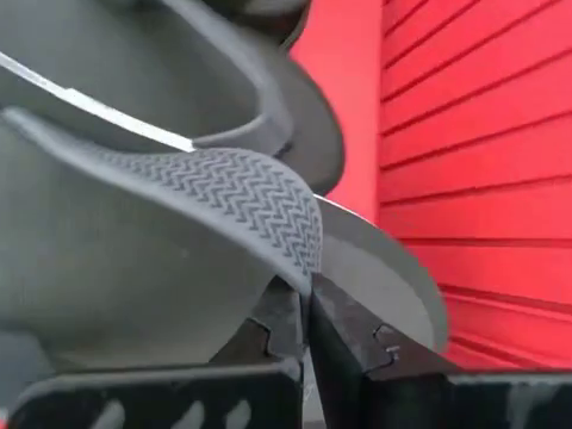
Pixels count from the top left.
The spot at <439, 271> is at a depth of twenty-seven centimetres.
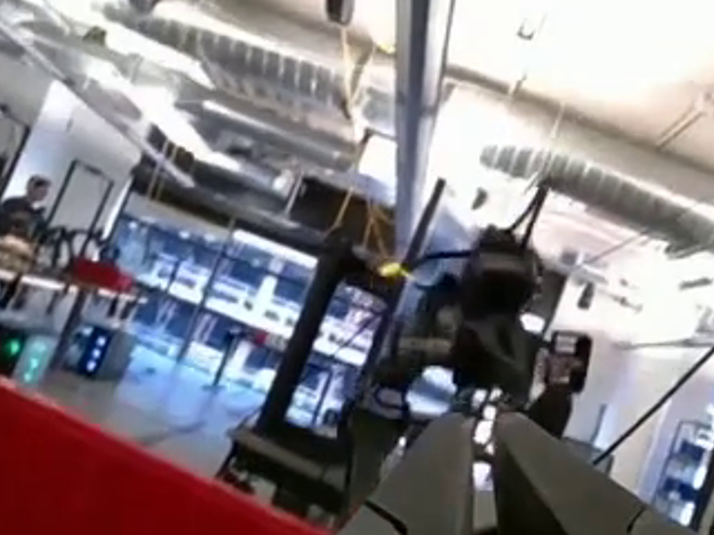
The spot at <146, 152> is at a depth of six hundred five centimetres.
